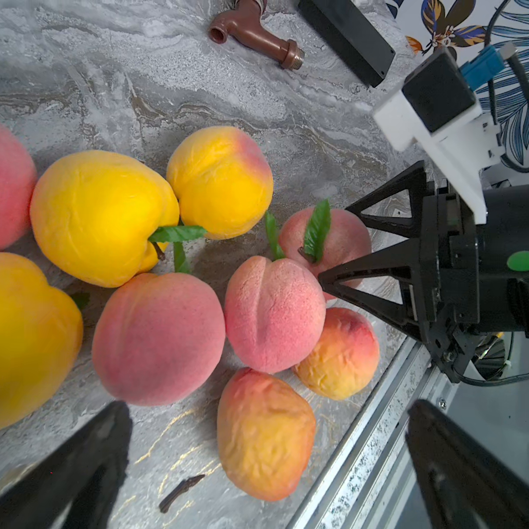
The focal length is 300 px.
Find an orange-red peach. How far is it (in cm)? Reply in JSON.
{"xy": [265, 417], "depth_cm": 18.8}
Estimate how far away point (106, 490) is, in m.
0.082
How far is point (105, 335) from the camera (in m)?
0.158
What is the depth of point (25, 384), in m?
0.138
